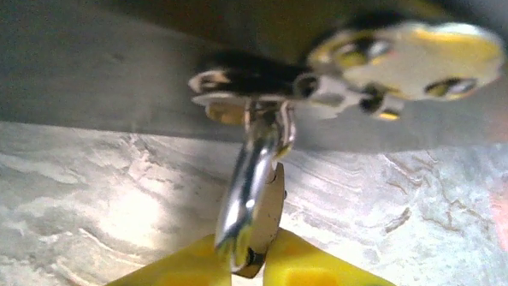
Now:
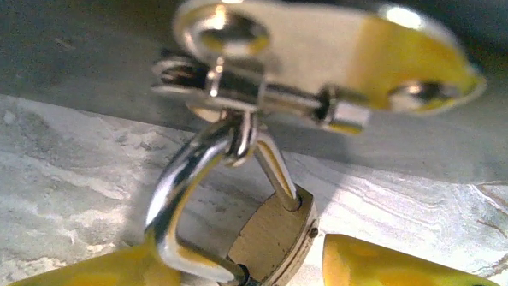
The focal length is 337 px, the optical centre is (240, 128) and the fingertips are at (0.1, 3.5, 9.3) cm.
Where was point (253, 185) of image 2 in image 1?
[206, 162]
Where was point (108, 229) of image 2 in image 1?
[63, 216]
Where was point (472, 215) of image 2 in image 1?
[382, 177]
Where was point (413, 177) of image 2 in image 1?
[340, 149]
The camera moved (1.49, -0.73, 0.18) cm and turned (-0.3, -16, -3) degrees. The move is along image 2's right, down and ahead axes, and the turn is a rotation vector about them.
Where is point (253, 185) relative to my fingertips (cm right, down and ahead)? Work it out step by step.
Same point in image 1: (206, 162)
Lens distortion: small
Without the rotation = (206, 162) rotated by (0.3, 16, 3) degrees = (299, 161)
Parallax in x = 299 - 253 = 46 px
Pixels from centre = 299 - 240 = 59 px
Depth = (focal length · move right - pixels from centre · move ahead) / parallax = (337 · 1.49 - 59 · 0.18) / 46 = (502.13 - 10.62) / 46 = 491.51 / 46 = 10.7 cm
Right of the camera = (x - centre x) · depth / focal length = (253 - 240) · 10.7 / 337 = 0.4 cm
Down from the camera = (y - centre y) · depth / focal length = (185 - 128) · 10.7 / 337 = 1.8 cm
From the fingertips = (right, down, depth) - fingertips = (0.4, 1.8, 10.7) - (0.1, 3.5, 9.3) = (0.3, -1.7, 1.4) cm
Would the fingertips close on that exact spot? no
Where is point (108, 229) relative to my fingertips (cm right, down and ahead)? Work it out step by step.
Same point in image 1: (63, 216)
Lens distortion: small
Without the rotation = (63, 216) rotated by (0.3, 16, 3) degrees = (167, 200)
Parallax in x = 167 - 108 = 59 px
Pixels from centre = 167 - 240 = -73 px
Depth = (focal length · move right - pixels from centre · move ahead) / parallax = (337 · 1.49 - (-73) · 0.18) / 59 = (502.13 - (-13.14)) / 59 = 515.27 / 59 = 8.7 cm
Right of the camera = (x - centre x) · depth / focal length = (108 - 240) · 8.7 / 337 = -3.4 cm
Down from the camera = (y - centre y) · depth / focal length = (229 - 128) · 8.7 / 337 = 2.6 cm
From the fingertips = (right, down, depth) - fingertips = (-3.4, 2.6, 8.7) - (0.1, 3.5, 9.3) = (-3.5, -0.9, -0.6) cm
Would the fingertips close on that exact spot? maybe
